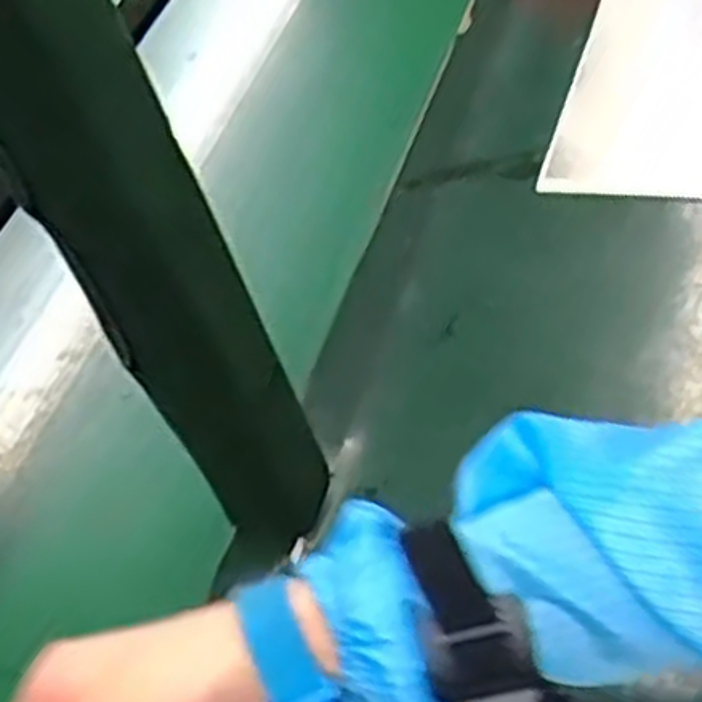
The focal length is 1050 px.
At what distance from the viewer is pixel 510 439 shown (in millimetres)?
400

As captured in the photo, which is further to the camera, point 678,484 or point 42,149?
point 42,149

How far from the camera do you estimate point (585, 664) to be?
1.129ft

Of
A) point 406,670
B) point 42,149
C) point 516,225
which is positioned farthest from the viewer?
point 516,225

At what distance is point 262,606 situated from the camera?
1.157ft

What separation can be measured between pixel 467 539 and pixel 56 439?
0.402 metres

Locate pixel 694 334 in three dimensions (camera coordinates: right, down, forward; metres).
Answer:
(0.205, -0.011, 0.614)

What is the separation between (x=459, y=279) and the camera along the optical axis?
675 millimetres

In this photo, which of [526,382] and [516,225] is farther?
[516,225]

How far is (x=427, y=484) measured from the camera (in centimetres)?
57.3

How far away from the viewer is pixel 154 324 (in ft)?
1.495

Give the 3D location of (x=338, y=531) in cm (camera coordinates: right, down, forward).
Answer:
(-0.4, 6.2, 36.2)

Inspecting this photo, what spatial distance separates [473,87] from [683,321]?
1.079ft

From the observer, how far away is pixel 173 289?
44.5 centimetres

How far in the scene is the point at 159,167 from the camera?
1.389 feet

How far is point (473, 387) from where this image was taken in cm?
61.6

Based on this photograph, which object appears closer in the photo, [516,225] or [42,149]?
[42,149]

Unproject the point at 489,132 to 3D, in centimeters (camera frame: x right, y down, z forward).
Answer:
(11.0, -16.8, 84.4)

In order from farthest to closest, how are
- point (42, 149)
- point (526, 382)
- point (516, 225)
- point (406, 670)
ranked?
1. point (516, 225)
2. point (526, 382)
3. point (42, 149)
4. point (406, 670)

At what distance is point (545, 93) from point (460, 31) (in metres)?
0.107

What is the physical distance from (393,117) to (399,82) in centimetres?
5.0

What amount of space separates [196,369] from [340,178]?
0.391m

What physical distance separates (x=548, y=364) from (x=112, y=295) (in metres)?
0.285
